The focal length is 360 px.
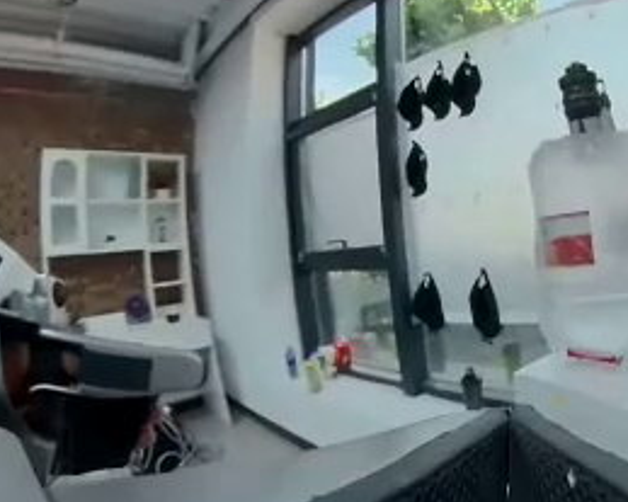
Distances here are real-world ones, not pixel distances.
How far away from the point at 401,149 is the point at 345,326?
1123 mm

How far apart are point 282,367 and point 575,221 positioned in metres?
2.124

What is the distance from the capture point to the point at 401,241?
173.0 centimetres

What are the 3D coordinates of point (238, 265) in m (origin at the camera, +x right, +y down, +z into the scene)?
(-0.488, 0.093, 2.611)

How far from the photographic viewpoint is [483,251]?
1400 millimetres

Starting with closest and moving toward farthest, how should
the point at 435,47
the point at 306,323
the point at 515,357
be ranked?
the point at 515,357, the point at 435,47, the point at 306,323

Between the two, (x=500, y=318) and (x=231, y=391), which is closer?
(x=500, y=318)

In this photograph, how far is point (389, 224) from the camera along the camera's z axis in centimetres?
174.5

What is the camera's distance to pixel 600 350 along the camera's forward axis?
506 millimetres

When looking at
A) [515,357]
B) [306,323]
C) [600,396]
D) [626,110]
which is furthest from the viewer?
[306,323]

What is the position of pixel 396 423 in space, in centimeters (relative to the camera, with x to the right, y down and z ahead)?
(29.8, 73.7, 150.8)

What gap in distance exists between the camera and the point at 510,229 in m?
1.284

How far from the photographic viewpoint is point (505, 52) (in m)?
1.235

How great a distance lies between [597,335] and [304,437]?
1947 millimetres

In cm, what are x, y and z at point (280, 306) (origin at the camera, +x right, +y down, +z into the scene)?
(-21.9, 34.7, 249.0)

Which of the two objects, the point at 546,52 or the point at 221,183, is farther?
the point at 221,183

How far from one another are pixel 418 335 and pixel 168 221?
2.105 m

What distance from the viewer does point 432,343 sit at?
67.33 inches

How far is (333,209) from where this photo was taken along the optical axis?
219.4 cm

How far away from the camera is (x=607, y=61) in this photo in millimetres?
885

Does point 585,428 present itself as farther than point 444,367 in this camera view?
No

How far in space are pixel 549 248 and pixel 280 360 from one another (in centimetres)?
204.2

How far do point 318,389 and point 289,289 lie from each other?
0.690 metres
